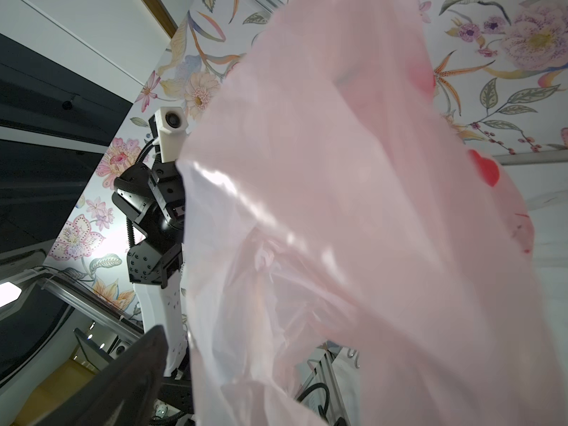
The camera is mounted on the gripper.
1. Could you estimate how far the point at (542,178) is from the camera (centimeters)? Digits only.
50
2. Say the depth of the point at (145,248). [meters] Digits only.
0.37
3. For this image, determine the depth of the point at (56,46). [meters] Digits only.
1.47
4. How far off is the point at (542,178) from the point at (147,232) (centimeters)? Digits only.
77
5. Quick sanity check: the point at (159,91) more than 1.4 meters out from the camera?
no
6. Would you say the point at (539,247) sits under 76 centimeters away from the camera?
yes
